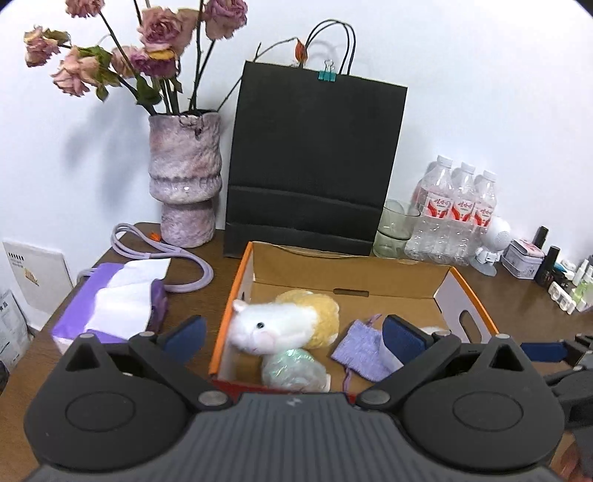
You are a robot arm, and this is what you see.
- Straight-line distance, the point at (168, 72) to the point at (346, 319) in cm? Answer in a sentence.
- Measured point to point, the point at (168, 72) and the point at (346, 319) are 41.9 cm apart.
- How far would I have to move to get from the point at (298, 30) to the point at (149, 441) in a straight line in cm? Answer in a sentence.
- A straight line from the point at (298, 30) to the point at (149, 441) would be 55.4 cm long.
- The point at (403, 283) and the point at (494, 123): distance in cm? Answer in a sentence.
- The point at (403, 283) and the point at (494, 123) are 42.3 cm apart.
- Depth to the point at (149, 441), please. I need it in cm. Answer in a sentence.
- In this image, the depth of the point at (149, 441) is roughly 4.0 cm.
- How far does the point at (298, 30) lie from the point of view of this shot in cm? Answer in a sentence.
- Measured from the camera, the point at (298, 30) is 38.4 cm away.
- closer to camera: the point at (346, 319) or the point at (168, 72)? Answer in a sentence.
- Of the point at (346, 319) and the point at (168, 72), the one in front from the camera's view is the point at (168, 72).
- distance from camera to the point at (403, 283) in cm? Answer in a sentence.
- The point at (403, 283) is at a depth of 42.3 cm.
